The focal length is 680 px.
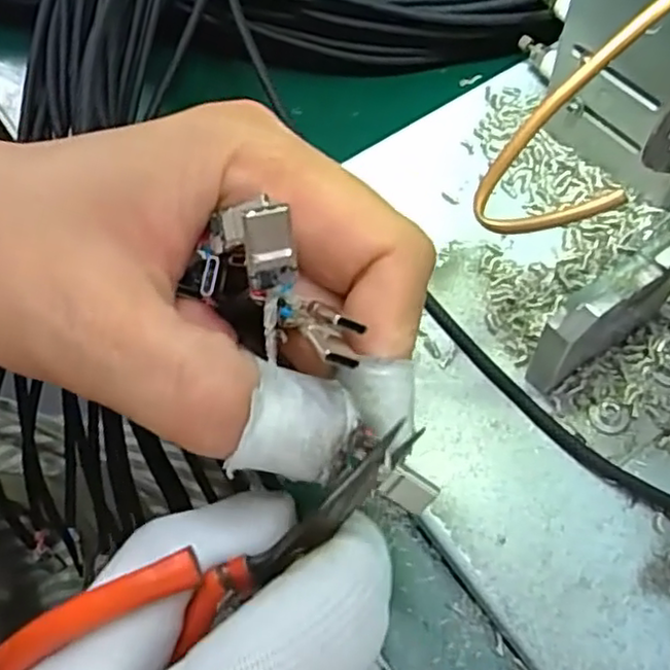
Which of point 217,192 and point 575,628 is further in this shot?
point 575,628

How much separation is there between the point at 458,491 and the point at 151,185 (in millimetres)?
130

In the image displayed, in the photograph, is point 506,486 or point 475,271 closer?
point 506,486

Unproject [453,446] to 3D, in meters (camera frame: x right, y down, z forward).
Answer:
(0.038, 0.036, 0.216)

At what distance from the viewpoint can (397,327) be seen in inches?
5.36

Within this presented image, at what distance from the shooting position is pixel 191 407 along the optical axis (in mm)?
118

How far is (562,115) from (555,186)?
26mm

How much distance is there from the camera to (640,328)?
22.5 cm

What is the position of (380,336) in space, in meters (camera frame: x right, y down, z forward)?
(0.009, 0.000, 0.136)

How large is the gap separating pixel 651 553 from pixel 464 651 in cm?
6.2

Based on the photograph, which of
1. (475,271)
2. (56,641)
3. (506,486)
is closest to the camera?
(56,641)

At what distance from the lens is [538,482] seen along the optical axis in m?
0.209

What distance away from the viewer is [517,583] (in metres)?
0.194

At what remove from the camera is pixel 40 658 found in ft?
0.414

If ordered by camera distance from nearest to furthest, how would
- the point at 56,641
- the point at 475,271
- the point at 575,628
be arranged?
the point at 56,641 < the point at 575,628 < the point at 475,271

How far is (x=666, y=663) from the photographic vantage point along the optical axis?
18.2 cm

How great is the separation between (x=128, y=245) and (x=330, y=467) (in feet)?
0.189

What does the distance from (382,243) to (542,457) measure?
0.110 metres

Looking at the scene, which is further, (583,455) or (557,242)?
(557,242)

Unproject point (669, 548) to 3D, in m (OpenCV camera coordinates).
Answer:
(0.098, 0.063, 0.197)

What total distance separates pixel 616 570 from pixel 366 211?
13.3cm

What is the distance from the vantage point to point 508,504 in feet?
0.674

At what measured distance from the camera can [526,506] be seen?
0.672 feet
